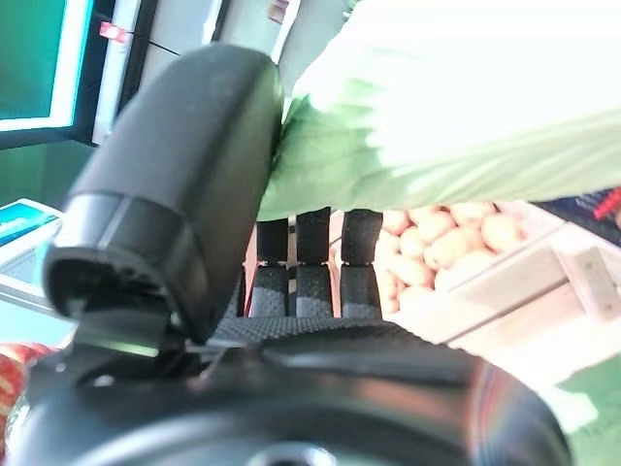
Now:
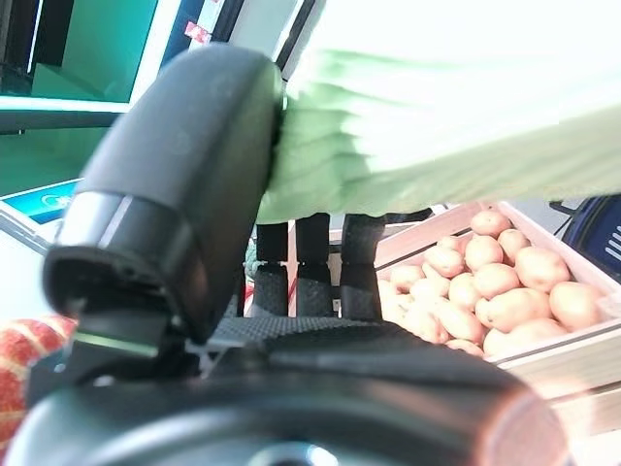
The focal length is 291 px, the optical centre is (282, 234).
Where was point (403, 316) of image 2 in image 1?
hidden
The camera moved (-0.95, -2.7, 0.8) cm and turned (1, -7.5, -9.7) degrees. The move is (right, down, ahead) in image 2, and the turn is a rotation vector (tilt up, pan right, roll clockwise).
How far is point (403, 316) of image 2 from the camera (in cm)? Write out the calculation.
Same point in image 1: hidden, so can't triangulate
Depth ≈ 58.5 cm
